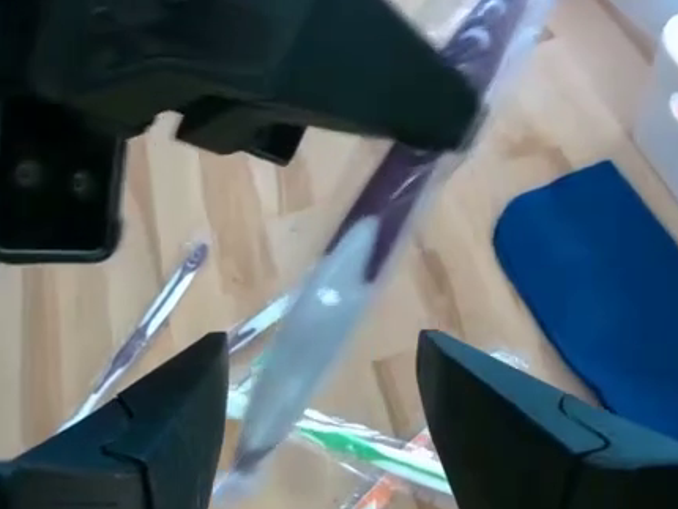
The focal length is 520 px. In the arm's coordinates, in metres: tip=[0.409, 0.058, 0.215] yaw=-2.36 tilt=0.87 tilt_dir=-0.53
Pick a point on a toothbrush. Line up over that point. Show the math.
Toothbrush: at (371, 227)
Spot straight below the gripper: (335, 356)
Gap right in the image: about 0.011 m
Gap up in the image: about 0.021 m
Image right, in the arm's axes = (cos(yaw), sin(yaw)) = (cos(-2.36), sin(-2.36)) = (-0.710, -0.704)
Image up, in the arm's axes = (-sin(yaw), cos(yaw)) = (0.704, -0.710)
Move = gap right * image right + gap up * image up = 0.011 * (-0.710, -0.704) + 0.021 * (0.704, -0.710) = (0.007, -0.023) m
New position = tip + move = (0.409, 0.058) + (0.007, -0.023) = (0.416, 0.035) m
Length of the move = sqrt(0.007^2 + (-0.023)^2) = 0.024 m
Lined up to begin with (within 0.02 m)? 0.024 >= 0.02, so no
